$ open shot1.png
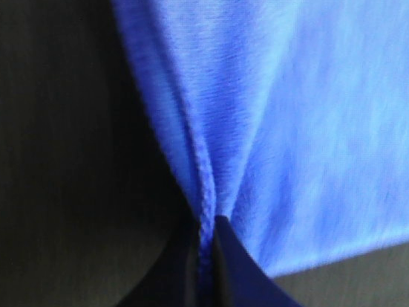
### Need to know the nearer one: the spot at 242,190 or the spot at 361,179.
spot at 242,190

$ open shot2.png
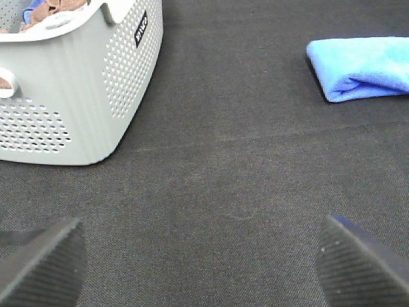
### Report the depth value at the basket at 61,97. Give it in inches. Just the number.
14

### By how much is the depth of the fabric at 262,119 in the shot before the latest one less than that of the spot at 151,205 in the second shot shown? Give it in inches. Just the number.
11

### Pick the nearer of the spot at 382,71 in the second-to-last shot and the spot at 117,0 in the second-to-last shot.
spot at 117,0 in the second-to-last shot

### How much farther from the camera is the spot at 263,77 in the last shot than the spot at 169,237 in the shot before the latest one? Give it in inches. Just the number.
17

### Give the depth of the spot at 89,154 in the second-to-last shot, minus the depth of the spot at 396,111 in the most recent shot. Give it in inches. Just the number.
-16

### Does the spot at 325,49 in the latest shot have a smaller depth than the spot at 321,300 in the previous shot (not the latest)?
Nope

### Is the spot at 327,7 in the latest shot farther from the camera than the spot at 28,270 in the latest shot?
Yep

